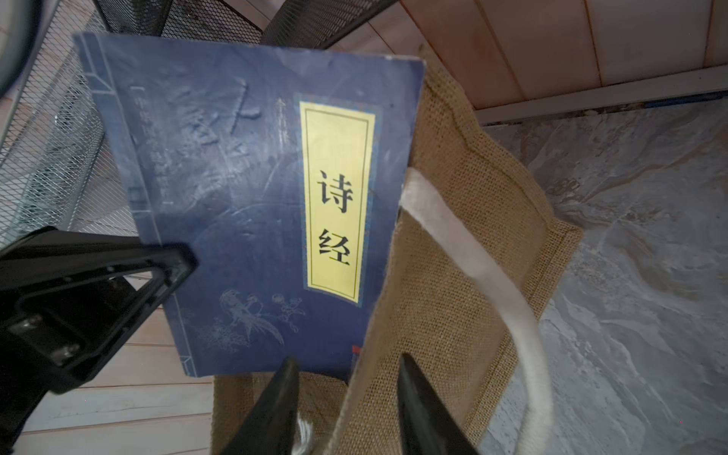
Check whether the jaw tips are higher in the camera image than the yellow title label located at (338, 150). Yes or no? no
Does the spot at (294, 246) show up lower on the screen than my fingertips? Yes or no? no
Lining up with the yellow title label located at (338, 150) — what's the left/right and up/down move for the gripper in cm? 0.6 cm to the left, 6.7 cm up
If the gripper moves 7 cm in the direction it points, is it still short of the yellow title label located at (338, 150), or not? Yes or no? no
